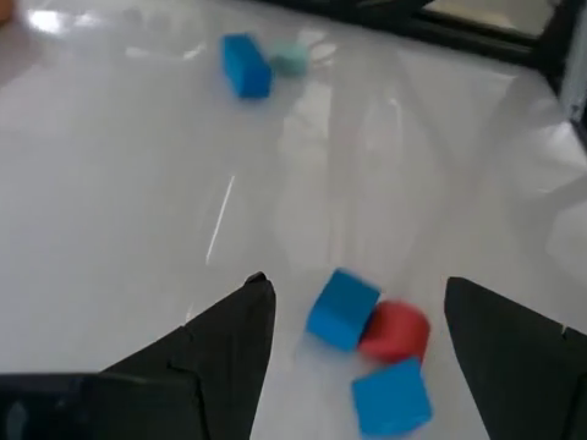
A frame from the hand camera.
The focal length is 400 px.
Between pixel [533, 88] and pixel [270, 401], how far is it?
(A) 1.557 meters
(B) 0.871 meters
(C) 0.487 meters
(C) 0.487 meters
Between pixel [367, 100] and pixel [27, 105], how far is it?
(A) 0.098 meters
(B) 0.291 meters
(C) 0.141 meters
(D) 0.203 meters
(B) 0.291 meters
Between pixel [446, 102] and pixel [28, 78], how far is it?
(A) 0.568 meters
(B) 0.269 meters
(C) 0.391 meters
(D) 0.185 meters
(C) 0.391 meters
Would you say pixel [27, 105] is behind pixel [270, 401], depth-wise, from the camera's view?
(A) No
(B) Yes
(B) Yes
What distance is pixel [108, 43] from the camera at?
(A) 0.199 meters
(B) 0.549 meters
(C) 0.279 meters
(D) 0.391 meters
(D) 0.391 meters
